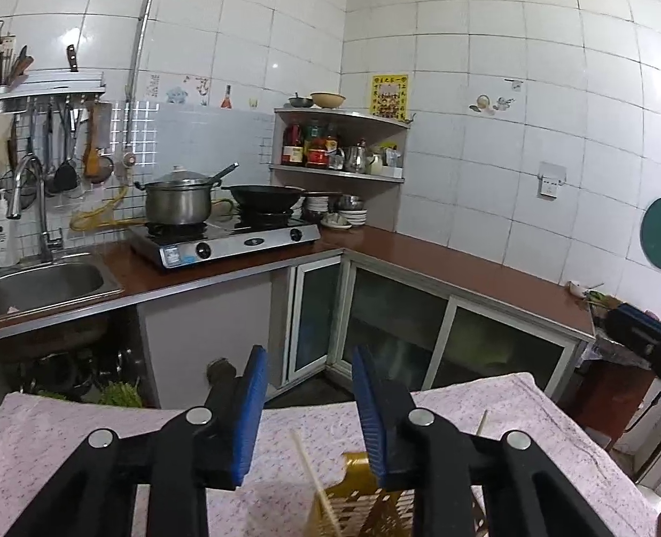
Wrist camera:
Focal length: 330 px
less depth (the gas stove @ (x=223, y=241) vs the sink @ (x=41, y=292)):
The sink.
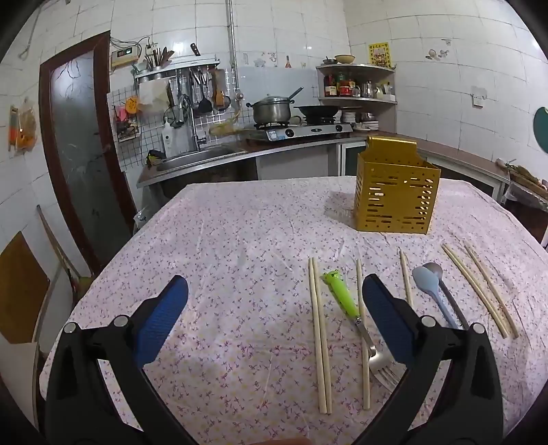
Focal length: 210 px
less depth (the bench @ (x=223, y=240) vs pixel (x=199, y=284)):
Pixel (x=199, y=284).
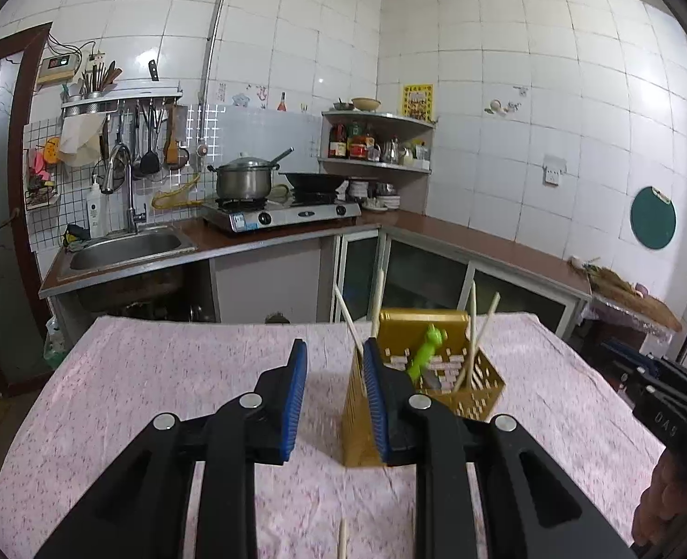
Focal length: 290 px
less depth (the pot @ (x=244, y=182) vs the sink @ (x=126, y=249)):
The sink.
